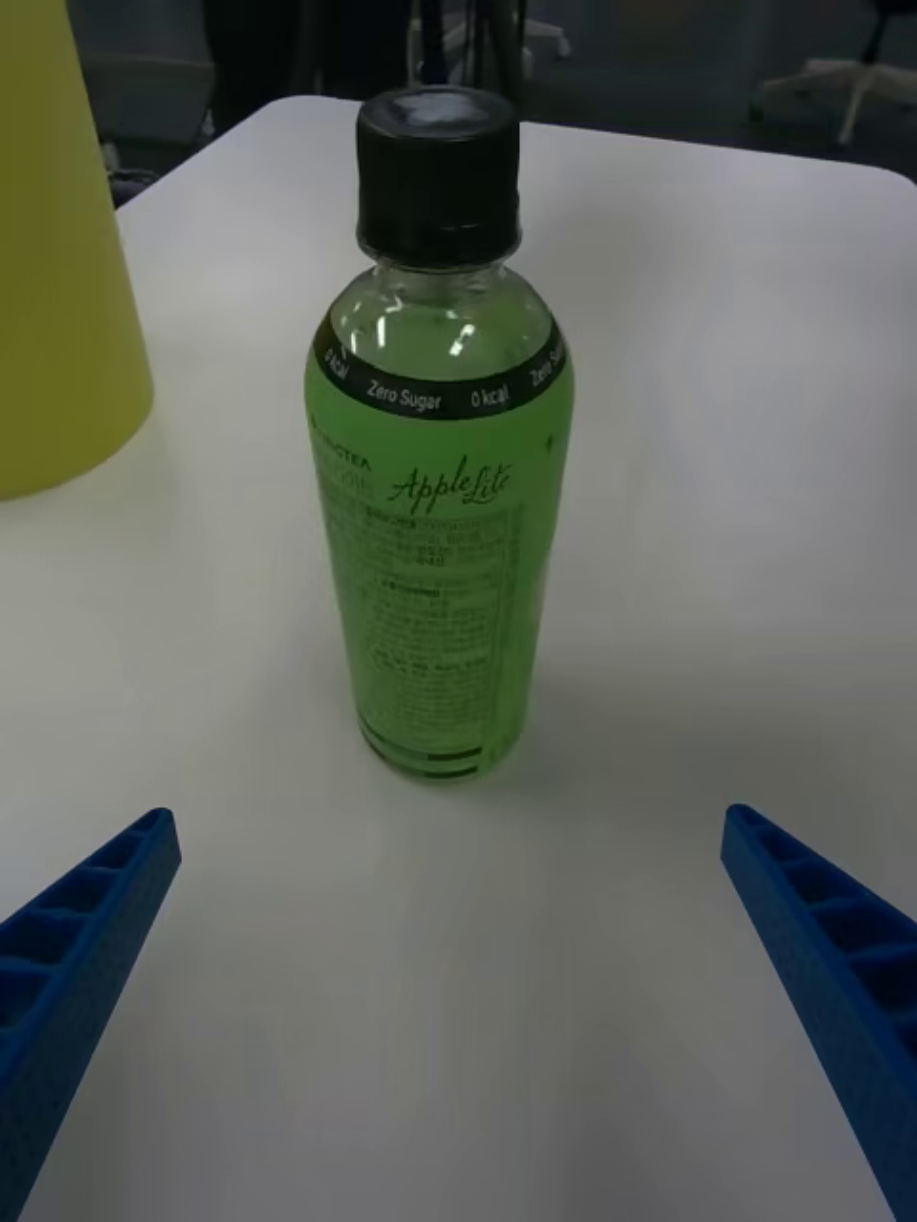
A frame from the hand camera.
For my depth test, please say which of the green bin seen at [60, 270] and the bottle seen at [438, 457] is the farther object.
The green bin is more distant.
